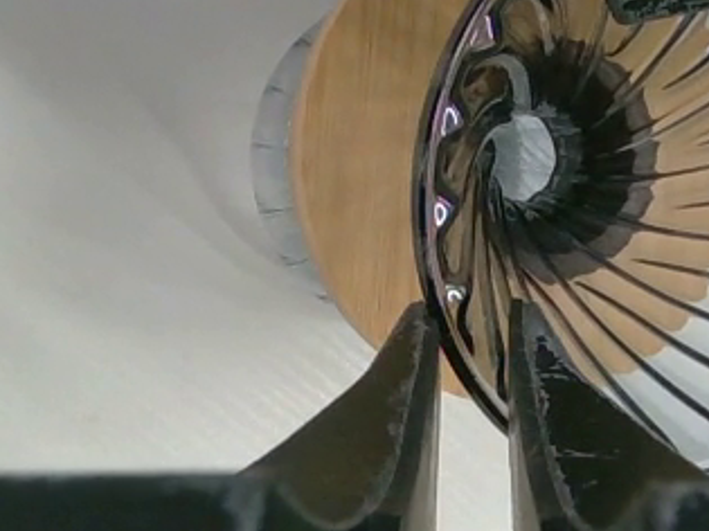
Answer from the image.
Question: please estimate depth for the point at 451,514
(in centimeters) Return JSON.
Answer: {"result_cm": 32.5}

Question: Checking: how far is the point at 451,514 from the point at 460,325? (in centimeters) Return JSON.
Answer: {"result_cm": 19.3}

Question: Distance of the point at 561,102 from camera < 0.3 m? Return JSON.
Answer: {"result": true}

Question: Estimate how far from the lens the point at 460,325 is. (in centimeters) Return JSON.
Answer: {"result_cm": 15.0}

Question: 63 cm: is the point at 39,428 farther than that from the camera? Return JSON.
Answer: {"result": false}

